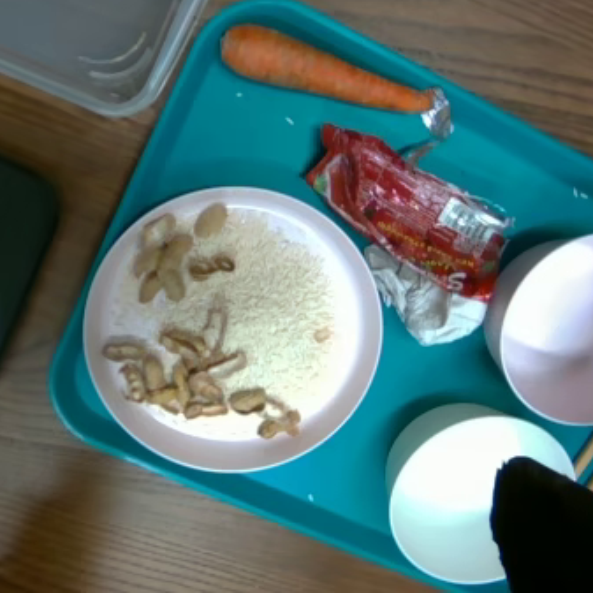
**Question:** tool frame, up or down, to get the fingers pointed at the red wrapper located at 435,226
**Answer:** down

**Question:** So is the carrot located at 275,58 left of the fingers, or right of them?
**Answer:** right

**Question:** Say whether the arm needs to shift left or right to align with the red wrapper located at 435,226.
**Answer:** right

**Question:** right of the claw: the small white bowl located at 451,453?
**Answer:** yes

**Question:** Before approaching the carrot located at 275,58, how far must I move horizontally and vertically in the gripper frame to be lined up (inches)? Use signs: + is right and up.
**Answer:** [1.1, 1.6]

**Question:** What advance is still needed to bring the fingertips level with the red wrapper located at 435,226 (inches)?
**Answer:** 10.2

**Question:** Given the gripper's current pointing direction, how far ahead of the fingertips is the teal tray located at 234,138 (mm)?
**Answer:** 281

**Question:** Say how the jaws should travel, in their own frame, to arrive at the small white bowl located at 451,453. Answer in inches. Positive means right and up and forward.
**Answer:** [6.1, -8.0, 8.8]

